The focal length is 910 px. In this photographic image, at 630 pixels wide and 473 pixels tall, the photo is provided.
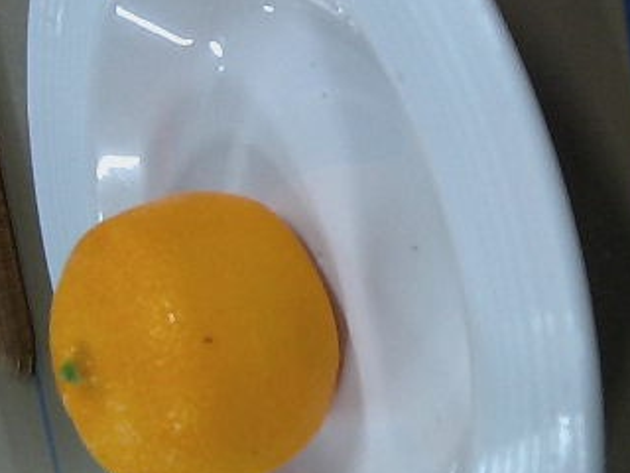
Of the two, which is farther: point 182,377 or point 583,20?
point 182,377

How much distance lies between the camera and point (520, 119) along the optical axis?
0.382ft

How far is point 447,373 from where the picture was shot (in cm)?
18.4

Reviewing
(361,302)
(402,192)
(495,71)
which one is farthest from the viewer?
(361,302)

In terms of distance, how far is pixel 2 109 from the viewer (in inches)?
17.16

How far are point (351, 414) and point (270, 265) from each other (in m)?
0.042

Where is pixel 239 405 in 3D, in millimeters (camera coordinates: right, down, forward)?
(-16, 36, 197)

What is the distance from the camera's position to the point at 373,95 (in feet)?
0.615

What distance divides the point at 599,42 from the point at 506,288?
0.048 m

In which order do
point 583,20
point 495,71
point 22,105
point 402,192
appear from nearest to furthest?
point 495,71
point 583,20
point 402,192
point 22,105

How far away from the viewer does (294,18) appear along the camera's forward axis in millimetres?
198

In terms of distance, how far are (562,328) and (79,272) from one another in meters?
0.130

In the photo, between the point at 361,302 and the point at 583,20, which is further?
the point at 361,302

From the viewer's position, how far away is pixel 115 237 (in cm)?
21.1

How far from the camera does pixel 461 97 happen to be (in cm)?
12.7

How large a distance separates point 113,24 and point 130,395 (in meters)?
0.099

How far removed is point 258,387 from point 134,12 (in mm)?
102

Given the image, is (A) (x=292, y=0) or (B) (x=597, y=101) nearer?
(B) (x=597, y=101)

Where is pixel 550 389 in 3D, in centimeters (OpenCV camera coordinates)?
(3.2, 2.1, 12.4)

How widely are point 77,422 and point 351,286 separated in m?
0.072

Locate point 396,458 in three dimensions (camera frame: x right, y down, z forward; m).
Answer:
(0.019, 0.050, 0.205)

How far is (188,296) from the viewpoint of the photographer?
0.649ft

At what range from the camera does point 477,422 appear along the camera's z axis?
14.4 cm
